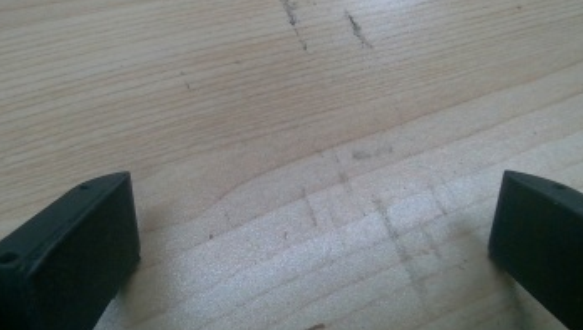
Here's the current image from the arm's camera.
How far away from the viewer does the spot at (99, 113) sit (cm)? Roughly is fine. Number only.
Answer:
11
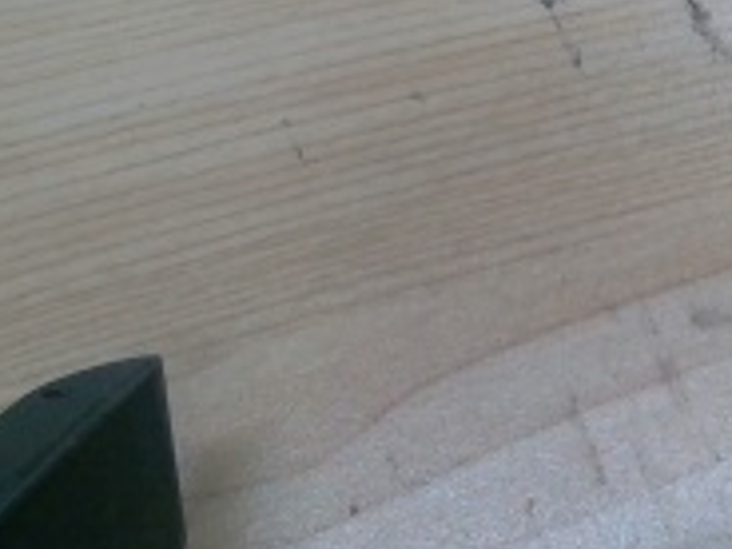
How far away from the viewer does the spot at (252, 356) sit (cm)? Roughly is fine. Number only.
Answer:
11
